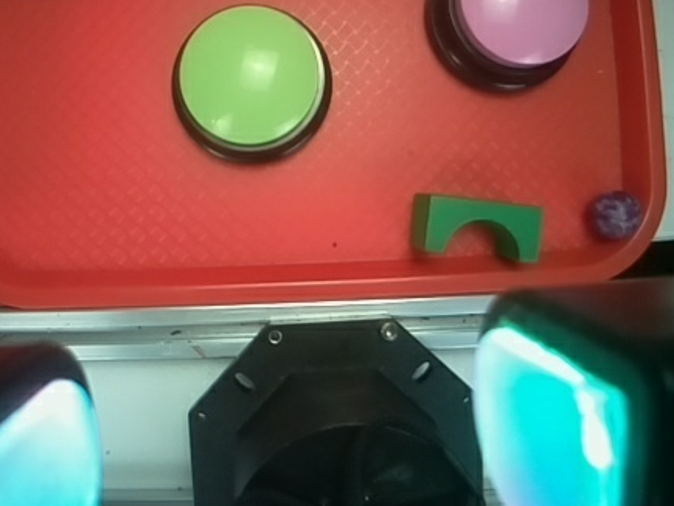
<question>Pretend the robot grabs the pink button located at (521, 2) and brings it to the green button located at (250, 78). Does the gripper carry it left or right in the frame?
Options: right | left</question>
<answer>left</answer>
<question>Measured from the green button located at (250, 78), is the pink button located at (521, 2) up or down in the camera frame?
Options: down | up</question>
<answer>up</answer>
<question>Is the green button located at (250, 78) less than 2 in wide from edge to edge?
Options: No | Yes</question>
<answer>No</answer>
